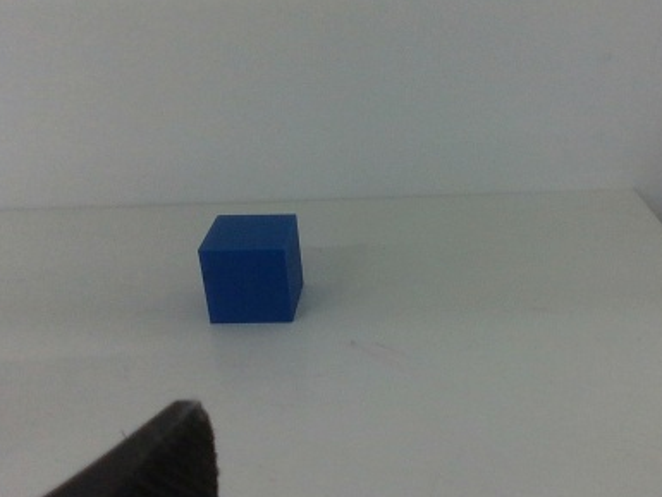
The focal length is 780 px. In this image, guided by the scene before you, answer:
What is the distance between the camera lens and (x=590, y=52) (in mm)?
590

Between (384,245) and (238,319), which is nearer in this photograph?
(238,319)

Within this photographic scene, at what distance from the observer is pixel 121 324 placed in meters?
0.497

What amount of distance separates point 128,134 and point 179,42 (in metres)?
0.091

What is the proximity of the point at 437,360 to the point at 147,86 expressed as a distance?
1.131 ft

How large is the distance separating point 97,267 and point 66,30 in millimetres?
187

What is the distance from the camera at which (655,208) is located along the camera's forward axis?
64.4 centimetres

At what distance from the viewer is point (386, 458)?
358 millimetres

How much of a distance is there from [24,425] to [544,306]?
11.70 inches

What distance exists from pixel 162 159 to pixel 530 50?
1.020 ft

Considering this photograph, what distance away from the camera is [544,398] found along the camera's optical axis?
1.272 ft

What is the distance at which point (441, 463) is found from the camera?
352mm

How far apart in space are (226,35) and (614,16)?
29.7 cm

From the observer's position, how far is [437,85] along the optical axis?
24.05 inches

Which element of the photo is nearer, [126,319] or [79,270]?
[126,319]

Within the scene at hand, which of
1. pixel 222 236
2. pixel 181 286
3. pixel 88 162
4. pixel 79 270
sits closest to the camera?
pixel 222 236

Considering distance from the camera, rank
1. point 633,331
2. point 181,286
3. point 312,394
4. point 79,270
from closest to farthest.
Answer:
1. point 312,394
2. point 633,331
3. point 181,286
4. point 79,270

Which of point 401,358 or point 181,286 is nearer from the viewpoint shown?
point 401,358

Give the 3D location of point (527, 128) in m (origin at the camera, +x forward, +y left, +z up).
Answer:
(0.622, -0.159, 0.098)

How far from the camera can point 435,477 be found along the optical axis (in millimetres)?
344

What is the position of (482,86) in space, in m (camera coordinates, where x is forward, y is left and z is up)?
(0.609, -0.120, 0.128)

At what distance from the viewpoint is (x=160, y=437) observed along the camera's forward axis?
0.335 feet

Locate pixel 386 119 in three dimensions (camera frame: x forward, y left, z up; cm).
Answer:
(62.7, -4.5, 10.4)
